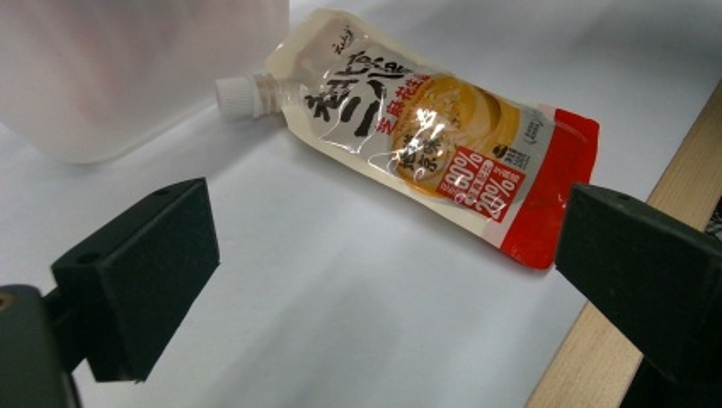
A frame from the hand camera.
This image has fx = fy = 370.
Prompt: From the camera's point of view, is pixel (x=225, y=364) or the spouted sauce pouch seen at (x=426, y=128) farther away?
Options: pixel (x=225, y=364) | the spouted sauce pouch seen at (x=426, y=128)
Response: the spouted sauce pouch seen at (x=426, y=128)

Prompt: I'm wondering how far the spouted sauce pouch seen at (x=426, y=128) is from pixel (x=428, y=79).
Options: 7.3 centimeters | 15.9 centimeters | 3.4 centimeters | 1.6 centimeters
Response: 3.4 centimeters

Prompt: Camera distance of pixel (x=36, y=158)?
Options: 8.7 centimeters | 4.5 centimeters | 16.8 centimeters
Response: 16.8 centimeters

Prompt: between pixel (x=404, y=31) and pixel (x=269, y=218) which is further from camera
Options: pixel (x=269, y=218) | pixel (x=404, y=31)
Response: pixel (x=404, y=31)

